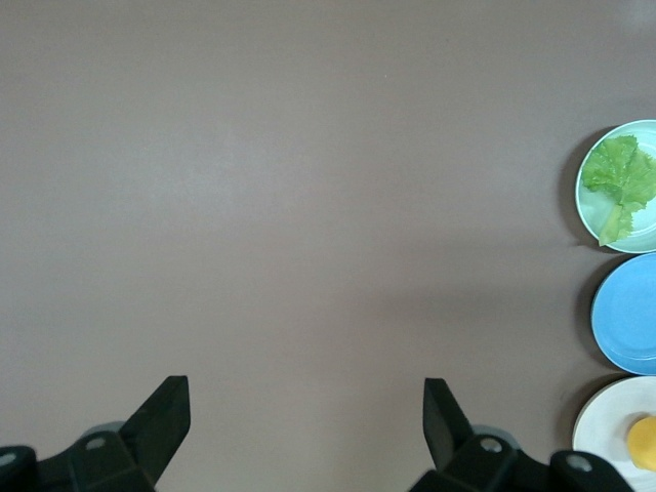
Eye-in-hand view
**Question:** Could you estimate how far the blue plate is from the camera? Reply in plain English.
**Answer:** Seen from the camera, the blue plate lies at a depth of 63.0 centimetres.

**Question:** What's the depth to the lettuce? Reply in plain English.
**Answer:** Measured from the camera, the lettuce is 59.5 centimetres away.

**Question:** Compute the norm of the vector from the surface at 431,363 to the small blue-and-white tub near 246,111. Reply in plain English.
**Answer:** I'd need a view that shows the small blue-and-white tub, and this one doesn't.

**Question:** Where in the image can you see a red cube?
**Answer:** I can't spot any red cube.

